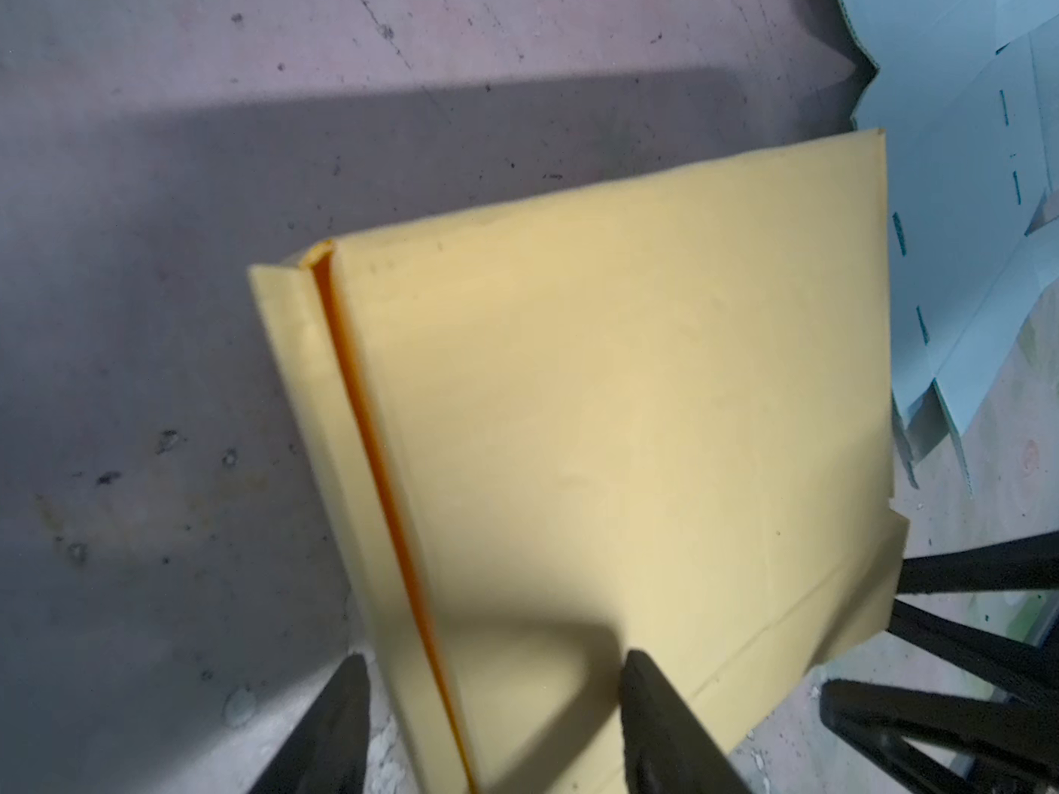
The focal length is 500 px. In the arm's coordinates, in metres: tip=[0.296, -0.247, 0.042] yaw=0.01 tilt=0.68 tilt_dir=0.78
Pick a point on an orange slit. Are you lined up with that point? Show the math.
Orange slit: at (382, 486)
Where the gripper would land if it went straight down: (485, 678)
Gap right in the picture ≈ -0.024 m
Gap up in the picture ≈ 0.037 m
Picture right, in the arm's axes = (cos(yaw), sin(yaw)) = (cos(0.01), sin(0.01)) = (1.000, 0.010)
Picture up, in the arm's axes = (-sin(yaw), cos(yaw)) = (-0.010, 1.000)
Move = gap right · picture right + gap up · picture up = -0.024 · (1.000, 0.010) + 0.037 · (-0.010, 1.000) = (-0.024, 0.037) m
Target = tip + move = (0.296, -0.247) + (-0.024, 0.037) = (0.272, -0.210) m
Distance to move = √((-0.024)² + 0.037²) = 0.044 m
Lined up (within 0.02 m)? 0.044 ≥ 0.02, so no
